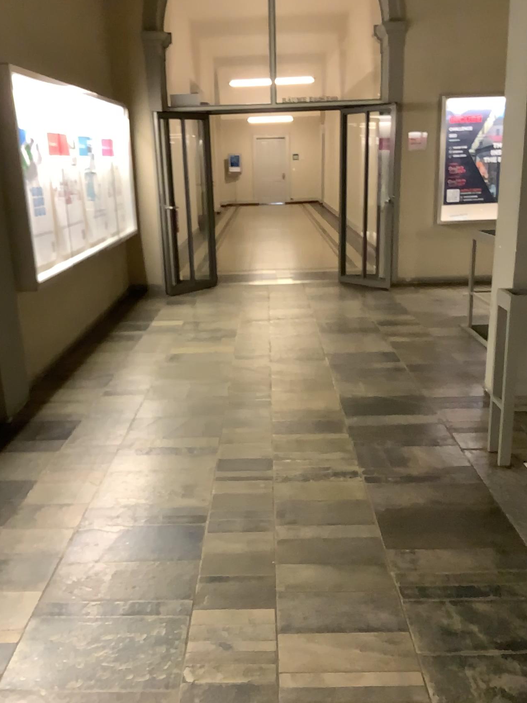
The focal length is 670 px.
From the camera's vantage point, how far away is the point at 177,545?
9.28ft

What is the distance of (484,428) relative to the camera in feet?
12.1

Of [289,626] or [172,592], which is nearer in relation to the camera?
[289,626]

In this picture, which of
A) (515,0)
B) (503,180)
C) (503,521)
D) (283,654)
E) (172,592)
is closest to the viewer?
(283,654)

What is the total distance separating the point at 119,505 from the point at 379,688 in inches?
61.3

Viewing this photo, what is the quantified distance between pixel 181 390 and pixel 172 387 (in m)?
0.10

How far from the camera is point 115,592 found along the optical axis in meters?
2.53

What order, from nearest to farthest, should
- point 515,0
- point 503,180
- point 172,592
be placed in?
point 172,592 < point 515,0 < point 503,180

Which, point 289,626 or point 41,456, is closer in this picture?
point 289,626

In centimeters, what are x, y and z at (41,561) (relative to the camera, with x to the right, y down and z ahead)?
(-91, 86, 273)

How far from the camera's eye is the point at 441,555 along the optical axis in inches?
107

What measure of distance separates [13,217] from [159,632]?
2930mm

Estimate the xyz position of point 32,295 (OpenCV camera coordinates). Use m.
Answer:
(-1.60, -0.39, 4.60)

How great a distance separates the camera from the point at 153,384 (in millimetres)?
4844

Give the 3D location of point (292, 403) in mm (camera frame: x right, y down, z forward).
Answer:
(193, 344, 4417)

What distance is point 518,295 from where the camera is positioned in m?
3.63

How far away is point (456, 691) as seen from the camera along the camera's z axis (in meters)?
2.04

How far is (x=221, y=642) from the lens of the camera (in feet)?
7.41

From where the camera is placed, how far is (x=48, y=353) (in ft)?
16.3

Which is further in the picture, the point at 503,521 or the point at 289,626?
the point at 503,521

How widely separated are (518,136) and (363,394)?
6.12ft

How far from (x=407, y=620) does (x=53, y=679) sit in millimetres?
1196

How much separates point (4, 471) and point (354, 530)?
6.25ft
